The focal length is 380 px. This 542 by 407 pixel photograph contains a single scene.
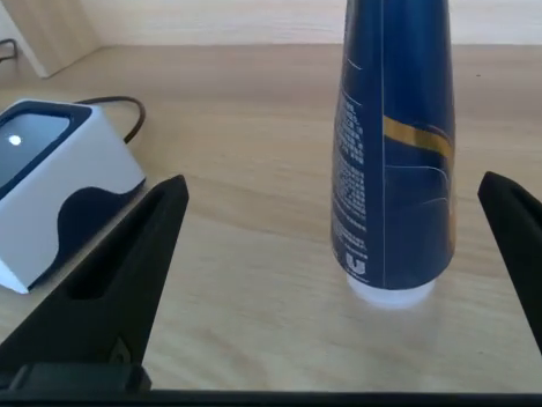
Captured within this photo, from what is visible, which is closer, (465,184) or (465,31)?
(465,184)

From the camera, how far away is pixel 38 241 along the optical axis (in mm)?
233

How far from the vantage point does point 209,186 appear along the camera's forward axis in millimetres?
282

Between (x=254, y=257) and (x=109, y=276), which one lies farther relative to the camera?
(x=254, y=257)

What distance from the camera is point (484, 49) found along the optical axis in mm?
342

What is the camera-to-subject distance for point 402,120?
9.8 cm

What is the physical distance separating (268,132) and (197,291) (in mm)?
161

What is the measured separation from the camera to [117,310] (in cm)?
7.7

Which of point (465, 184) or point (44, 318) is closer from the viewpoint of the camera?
point (44, 318)

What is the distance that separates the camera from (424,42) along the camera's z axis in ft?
0.283

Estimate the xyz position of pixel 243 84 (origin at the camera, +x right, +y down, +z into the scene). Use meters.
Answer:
(-0.028, -0.125, 0.401)

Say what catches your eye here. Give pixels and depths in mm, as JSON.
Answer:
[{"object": "blue tube", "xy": [394, 145], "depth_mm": 103}]

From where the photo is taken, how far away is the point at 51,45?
0.537m

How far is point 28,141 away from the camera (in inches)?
9.90

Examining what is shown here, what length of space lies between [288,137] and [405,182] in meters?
0.209

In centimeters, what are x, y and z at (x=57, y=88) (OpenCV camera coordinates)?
(-27.1, -14.7, 50.3)

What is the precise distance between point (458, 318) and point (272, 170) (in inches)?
6.42

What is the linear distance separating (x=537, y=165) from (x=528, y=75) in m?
0.130
